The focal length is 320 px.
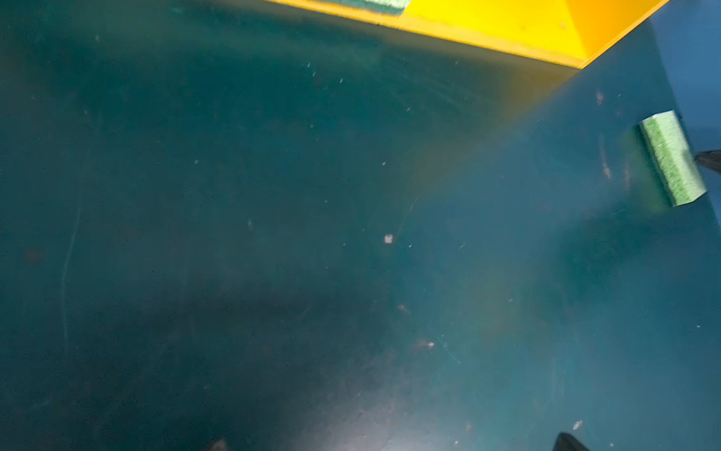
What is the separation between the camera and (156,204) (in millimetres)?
144

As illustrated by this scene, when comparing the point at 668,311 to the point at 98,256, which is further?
the point at 668,311

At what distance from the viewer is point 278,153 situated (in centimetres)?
17.4

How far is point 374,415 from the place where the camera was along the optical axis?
0.151m

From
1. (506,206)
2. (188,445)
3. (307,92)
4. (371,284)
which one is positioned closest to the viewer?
(188,445)

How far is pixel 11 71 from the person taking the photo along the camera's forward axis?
0.139 m

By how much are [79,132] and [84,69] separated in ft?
0.088

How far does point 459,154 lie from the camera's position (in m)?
0.233

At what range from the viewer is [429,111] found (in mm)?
233

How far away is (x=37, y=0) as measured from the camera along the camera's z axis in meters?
0.151

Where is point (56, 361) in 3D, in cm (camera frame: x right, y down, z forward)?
(-10.2, 4.3, 11.6)

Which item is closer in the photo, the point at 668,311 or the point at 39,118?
the point at 39,118

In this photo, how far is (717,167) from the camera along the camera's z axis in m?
0.356

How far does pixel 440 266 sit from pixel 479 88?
6.14 inches

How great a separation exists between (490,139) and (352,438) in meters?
0.219

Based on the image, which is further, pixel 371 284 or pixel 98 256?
pixel 371 284

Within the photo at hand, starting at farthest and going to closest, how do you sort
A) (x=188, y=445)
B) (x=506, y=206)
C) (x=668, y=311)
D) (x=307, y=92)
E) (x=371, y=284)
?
(x=668, y=311), (x=506, y=206), (x=307, y=92), (x=371, y=284), (x=188, y=445)

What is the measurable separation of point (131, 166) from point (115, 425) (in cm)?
9.2

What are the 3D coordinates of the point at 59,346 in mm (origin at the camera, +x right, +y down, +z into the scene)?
(-102, 39, 117)

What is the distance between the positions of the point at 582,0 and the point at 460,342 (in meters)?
0.385

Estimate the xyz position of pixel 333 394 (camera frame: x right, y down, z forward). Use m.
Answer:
(-0.012, 0.074, 0.147)

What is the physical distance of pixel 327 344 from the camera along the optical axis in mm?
153

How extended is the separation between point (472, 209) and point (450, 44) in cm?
13.2
